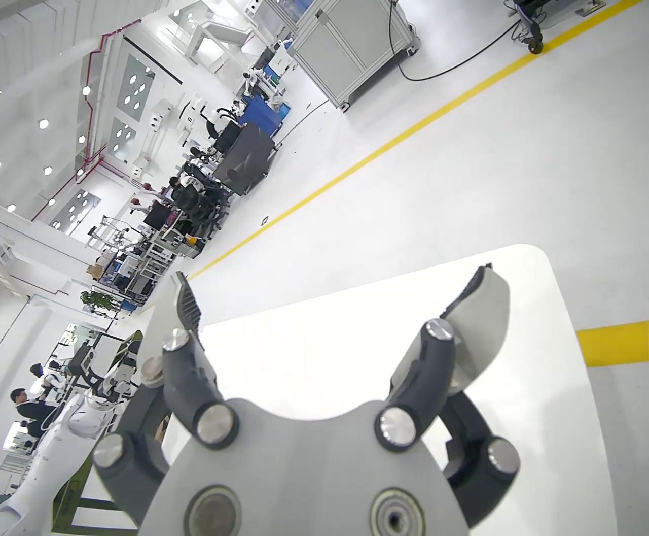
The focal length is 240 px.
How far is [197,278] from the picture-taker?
11.022 ft

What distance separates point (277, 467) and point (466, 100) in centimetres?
191.6

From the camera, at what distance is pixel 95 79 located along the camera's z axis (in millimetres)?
5237

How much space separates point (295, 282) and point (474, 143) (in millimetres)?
1313

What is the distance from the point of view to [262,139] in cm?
322.1

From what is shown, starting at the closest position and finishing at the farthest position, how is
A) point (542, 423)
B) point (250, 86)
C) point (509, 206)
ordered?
point (542, 423) → point (509, 206) → point (250, 86)

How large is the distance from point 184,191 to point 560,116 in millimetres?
3705

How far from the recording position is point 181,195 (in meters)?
3.247

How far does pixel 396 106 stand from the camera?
1.957 m

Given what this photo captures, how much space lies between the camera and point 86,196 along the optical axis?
5.518 m

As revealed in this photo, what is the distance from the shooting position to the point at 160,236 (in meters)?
3.490

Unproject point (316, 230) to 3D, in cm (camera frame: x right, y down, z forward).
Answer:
(-2.4, -21.5, 184.9)

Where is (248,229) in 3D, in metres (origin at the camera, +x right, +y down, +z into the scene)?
(-0.832, -0.339, 2.855)

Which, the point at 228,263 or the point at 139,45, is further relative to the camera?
the point at 139,45

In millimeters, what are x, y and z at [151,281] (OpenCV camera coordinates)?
(-3182, 435, 4488)

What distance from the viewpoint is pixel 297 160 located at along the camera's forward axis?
113.82 inches

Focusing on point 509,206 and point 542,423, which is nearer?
point 542,423

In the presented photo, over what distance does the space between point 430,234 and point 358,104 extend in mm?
2049

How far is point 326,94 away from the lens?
2.449 metres

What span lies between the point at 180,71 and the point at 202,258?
5237 mm

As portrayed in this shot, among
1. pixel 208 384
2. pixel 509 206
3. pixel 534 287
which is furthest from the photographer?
pixel 509 206

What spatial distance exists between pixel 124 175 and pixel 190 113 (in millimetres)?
4430

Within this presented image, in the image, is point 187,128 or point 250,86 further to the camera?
point 250,86
